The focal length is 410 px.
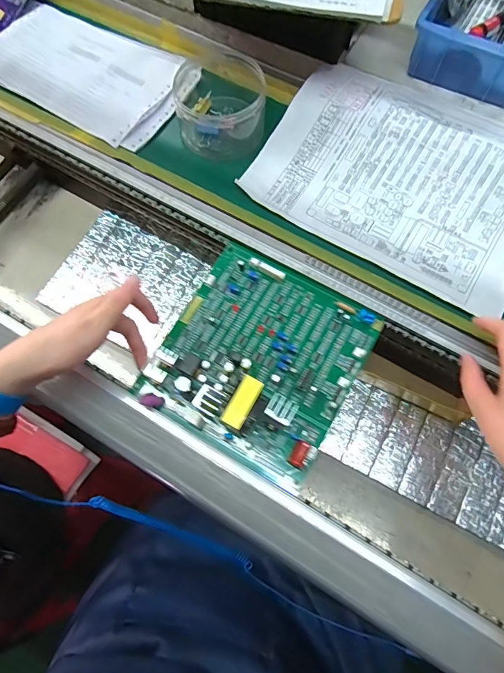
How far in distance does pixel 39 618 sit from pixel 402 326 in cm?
66.1

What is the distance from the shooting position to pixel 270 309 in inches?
15.98

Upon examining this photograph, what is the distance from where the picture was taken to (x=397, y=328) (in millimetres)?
404

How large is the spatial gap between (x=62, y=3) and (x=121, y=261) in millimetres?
339

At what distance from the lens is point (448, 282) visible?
39.6 centimetres

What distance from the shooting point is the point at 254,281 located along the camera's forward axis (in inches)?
16.37

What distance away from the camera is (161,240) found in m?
0.541

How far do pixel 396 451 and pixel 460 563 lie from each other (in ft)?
0.402

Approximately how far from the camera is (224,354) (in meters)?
0.389

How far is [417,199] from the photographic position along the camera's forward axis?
0.426 m

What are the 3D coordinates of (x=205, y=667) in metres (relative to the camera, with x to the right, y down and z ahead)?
(-0.038, 0.270, 0.331)

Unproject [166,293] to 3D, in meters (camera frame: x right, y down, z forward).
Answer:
(-0.109, -0.055, 0.516)

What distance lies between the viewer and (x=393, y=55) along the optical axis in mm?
468

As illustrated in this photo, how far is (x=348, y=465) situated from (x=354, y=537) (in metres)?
0.121

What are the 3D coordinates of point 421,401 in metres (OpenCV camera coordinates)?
(0.194, 0.074, 0.469)

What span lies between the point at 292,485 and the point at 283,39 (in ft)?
1.589

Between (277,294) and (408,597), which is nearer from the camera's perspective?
(408,597)

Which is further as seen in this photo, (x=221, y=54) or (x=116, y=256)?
(x=116, y=256)

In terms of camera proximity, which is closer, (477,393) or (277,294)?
(477,393)

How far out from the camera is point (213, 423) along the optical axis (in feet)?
1.226

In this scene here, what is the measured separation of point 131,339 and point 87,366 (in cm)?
5.1

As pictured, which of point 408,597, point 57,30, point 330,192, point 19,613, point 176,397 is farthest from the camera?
point 19,613

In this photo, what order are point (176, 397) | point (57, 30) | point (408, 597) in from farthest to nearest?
1. point (57, 30)
2. point (176, 397)
3. point (408, 597)
